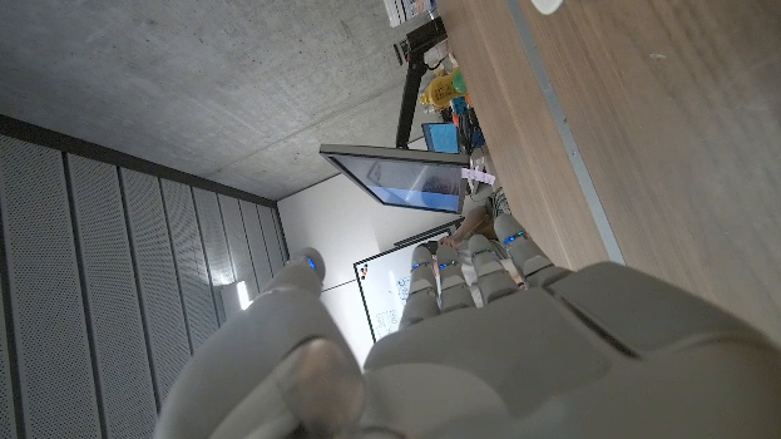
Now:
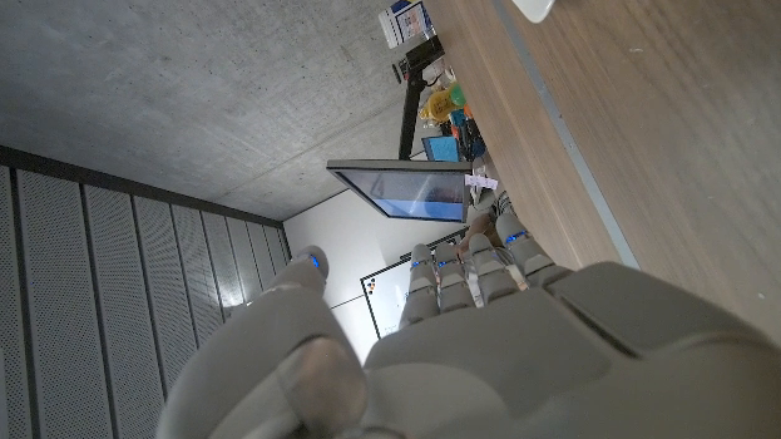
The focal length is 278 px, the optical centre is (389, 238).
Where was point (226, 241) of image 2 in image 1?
[217, 219]
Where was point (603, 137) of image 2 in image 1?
[610, 149]
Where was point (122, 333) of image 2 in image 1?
[107, 308]
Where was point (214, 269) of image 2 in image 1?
[205, 247]
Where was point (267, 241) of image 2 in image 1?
[260, 221]
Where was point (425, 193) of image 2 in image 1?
[421, 183]
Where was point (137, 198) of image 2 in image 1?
[124, 170]
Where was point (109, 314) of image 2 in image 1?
[94, 288]
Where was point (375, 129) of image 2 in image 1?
[374, 112]
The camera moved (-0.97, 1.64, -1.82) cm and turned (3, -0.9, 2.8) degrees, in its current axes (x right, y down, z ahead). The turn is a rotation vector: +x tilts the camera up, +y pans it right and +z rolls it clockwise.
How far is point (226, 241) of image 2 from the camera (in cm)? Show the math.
Same point in image 1: (217, 219)
Lens distortion: small
With the camera's turn undone = (217, 219) rotated by (-3, 0.9, -2.8) degrees = (223, 242)
Shift in x = 223 - 226 = -3 px, too small to triangulate
Depth ≈ 193.5 cm
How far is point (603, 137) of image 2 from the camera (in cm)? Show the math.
Same point in image 1: (610, 149)
Lens distortion: small, but non-square pixels can throw off triangulation
Depth ≈ 20.4 cm
